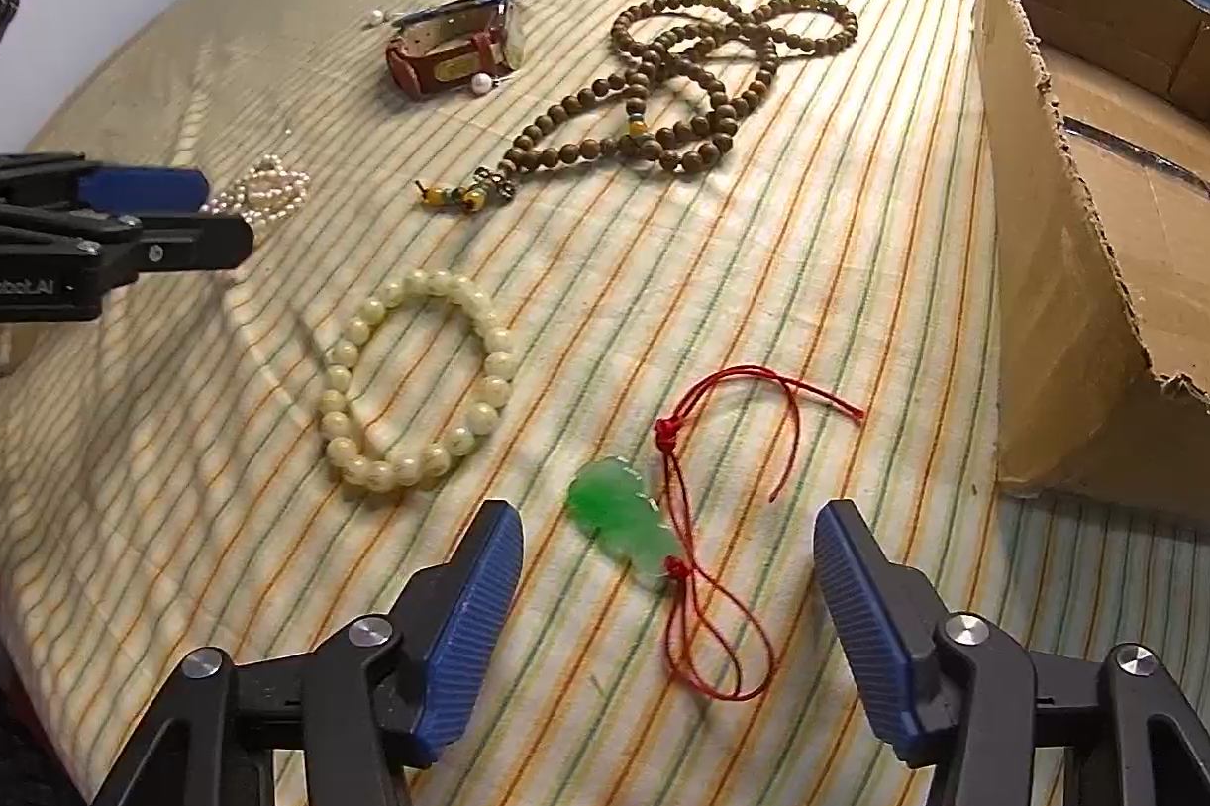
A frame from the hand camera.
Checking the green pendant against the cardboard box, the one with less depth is the green pendant.
